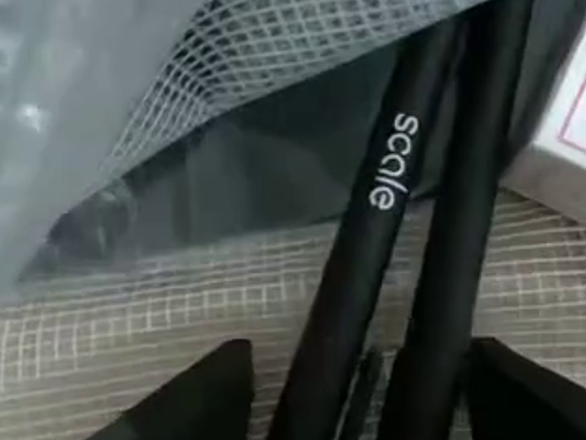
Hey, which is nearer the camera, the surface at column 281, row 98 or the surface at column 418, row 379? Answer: the surface at column 418, row 379
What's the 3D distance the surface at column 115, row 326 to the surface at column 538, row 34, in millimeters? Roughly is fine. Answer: about 96 mm
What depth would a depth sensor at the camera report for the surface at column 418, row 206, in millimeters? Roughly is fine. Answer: about 112 mm
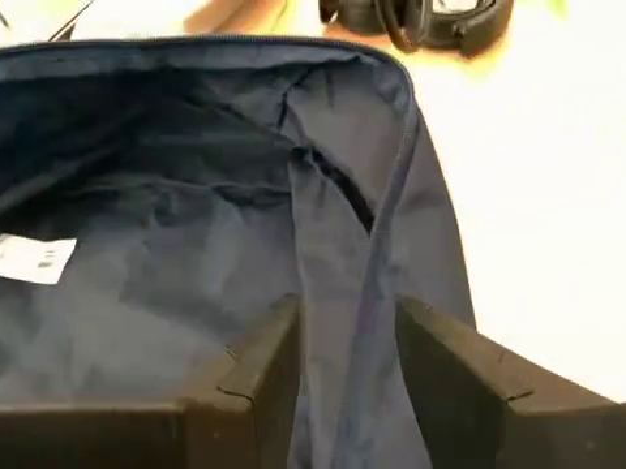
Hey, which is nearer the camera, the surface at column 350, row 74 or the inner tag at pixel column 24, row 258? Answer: the surface at column 350, row 74
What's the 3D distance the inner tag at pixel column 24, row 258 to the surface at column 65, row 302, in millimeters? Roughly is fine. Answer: about 53 mm
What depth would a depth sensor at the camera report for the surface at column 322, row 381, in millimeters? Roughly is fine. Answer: about 178 mm
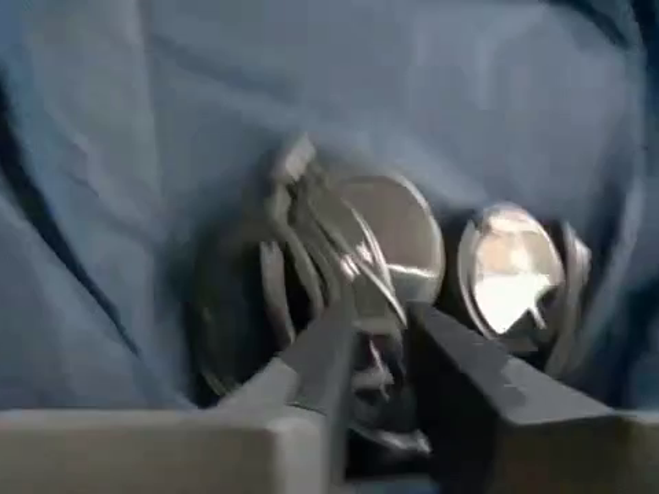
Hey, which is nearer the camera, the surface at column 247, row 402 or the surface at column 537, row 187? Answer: the surface at column 247, row 402
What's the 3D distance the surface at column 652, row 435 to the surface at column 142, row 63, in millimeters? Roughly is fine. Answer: about 191 mm
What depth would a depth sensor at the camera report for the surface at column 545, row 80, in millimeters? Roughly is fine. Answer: about 255 mm
